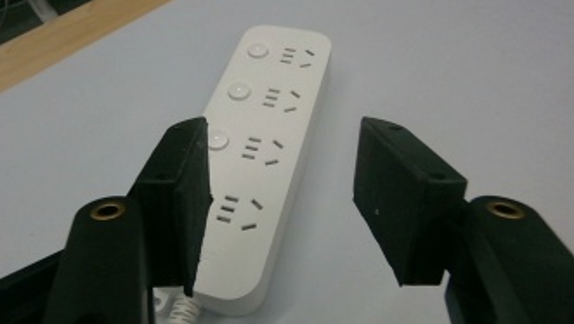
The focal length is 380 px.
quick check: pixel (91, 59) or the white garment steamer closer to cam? White garment steamer not found
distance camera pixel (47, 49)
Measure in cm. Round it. 35
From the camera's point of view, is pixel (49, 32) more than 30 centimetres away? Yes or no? Yes
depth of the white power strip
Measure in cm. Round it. 22
